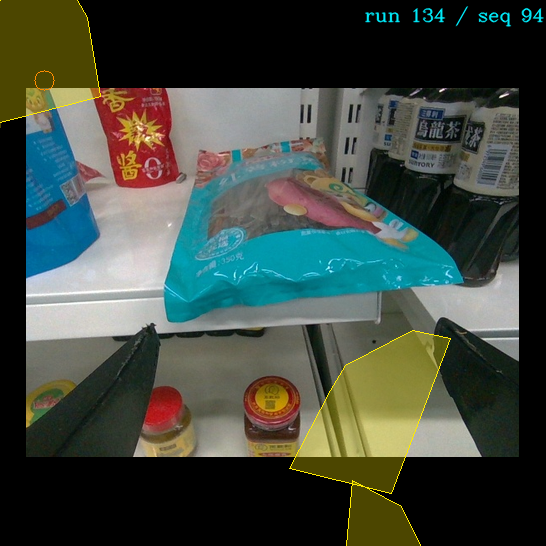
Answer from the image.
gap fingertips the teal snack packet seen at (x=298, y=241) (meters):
0.15
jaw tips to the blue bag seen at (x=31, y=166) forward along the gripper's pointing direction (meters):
0.19
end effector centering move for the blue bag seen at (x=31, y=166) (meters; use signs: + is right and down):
[-0.19, +0.00]
